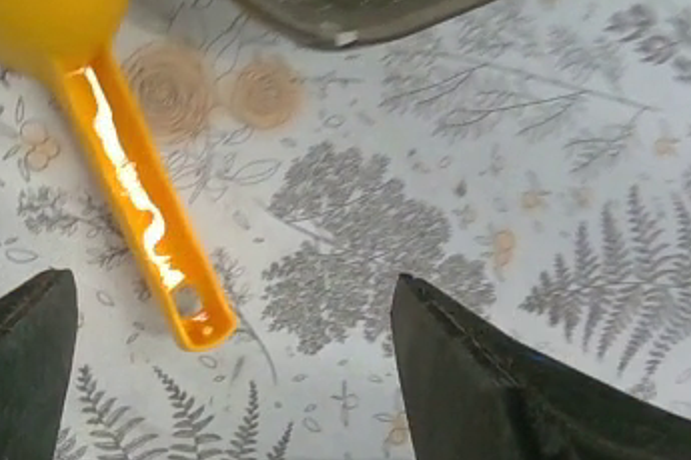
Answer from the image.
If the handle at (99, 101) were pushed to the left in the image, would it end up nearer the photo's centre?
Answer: no
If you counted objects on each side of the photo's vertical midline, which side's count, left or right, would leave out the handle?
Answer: right
